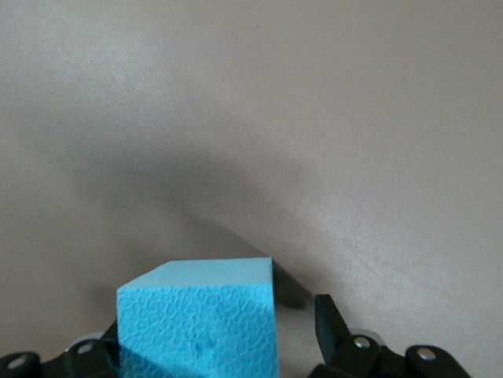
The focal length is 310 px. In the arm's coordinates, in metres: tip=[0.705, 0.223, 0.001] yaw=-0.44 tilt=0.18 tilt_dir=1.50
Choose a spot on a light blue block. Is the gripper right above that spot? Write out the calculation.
Light blue block: at (196, 318)
Going straight down, the gripper lands at: (233, 301)
Offset right in the picture ≈ -0.005 m
Offset up in the picture ≈ 0.012 m (measured in the arm's xy plane; from this camera angle, the point appears below the landing spot)
Picture right, in the arm's axes = (cos(yaw), sin(yaw)) = (cos(-0.44), sin(-0.44)) = (0.905, -0.426)
Picture up, in the arm's axes = (-sin(yaw), cos(yaw)) = (0.426, 0.905)
Move = offset right × picture right + offset up × picture up = -0.005 × (0.905, -0.426) + 0.012 × (0.426, 0.905) = (0.001, 0.013) m
Goal = tip + move = (0.705, 0.223) + (0.001, 0.013) = (0.706, 0.236) m
Distance to move = √(0.001² + 0.013²) = 0.013 m
Lined up (within 0.02 m)? 0.013 < 0.02, so yes
